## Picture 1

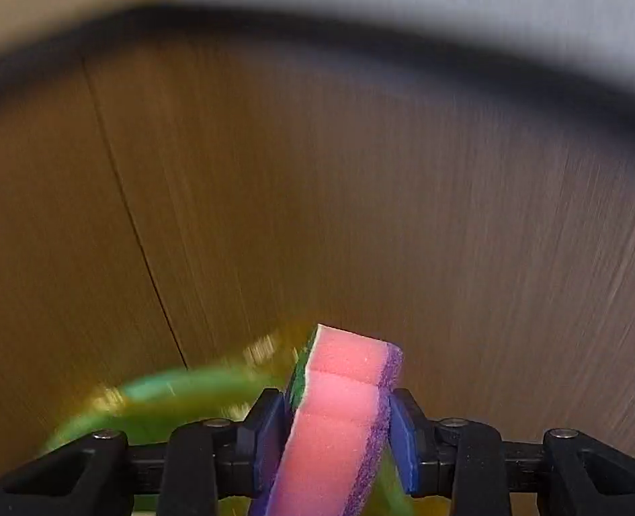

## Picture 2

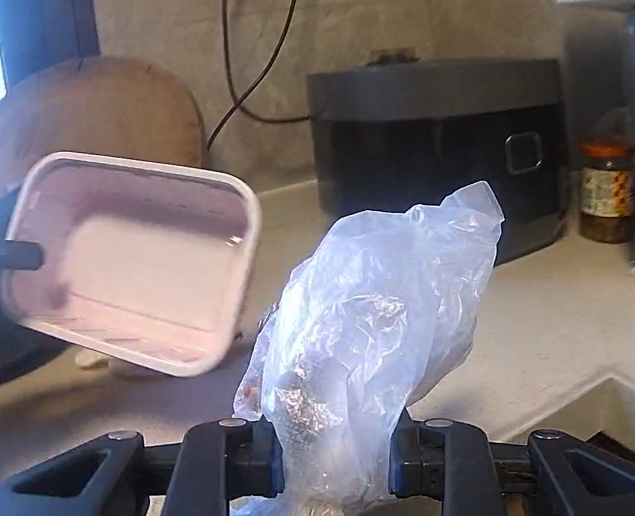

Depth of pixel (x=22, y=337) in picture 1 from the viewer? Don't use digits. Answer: thirty centimetres
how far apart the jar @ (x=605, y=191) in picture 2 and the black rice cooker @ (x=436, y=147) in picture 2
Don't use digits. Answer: twenty-one centimetres
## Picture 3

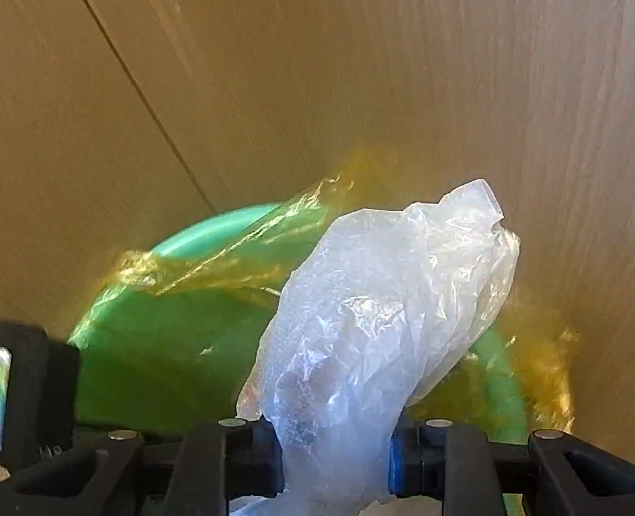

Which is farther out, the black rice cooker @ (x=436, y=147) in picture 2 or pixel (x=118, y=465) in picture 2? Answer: the black rice cooker @ (x=436, y=147) in picture 2
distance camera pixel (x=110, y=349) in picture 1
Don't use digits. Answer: thirty-seven centimetres
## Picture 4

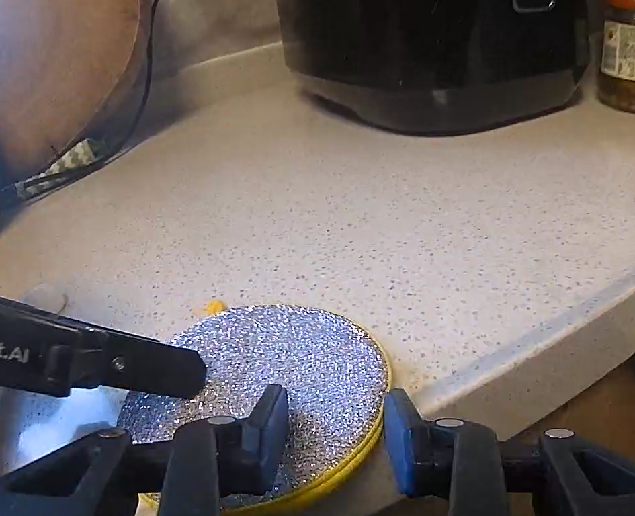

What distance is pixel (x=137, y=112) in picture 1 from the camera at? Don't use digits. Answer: thirty centimetres
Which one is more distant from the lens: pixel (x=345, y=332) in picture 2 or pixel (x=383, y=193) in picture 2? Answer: pixel (x=383, y=193) in picture 2
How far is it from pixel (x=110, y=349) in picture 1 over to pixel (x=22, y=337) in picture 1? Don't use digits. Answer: eight centimetres
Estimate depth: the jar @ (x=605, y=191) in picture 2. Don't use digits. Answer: fifty centimetres
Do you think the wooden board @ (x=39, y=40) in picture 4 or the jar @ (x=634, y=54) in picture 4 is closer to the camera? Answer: the jar
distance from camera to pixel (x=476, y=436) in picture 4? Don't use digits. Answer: nine centimetres
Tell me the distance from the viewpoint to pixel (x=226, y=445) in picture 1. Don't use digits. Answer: ten centimetres
